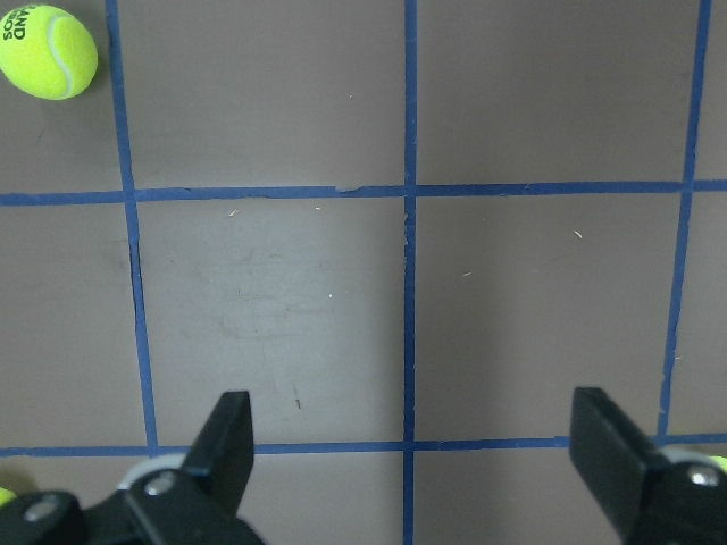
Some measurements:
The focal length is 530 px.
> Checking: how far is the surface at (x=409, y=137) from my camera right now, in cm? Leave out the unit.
44.2
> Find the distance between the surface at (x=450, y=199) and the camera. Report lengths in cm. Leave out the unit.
45.3
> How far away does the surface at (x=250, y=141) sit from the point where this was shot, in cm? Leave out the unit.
44.1
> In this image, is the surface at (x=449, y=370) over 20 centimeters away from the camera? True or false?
true
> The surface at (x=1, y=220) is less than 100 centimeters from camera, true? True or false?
true
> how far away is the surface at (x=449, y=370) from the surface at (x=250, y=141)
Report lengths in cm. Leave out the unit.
26.5
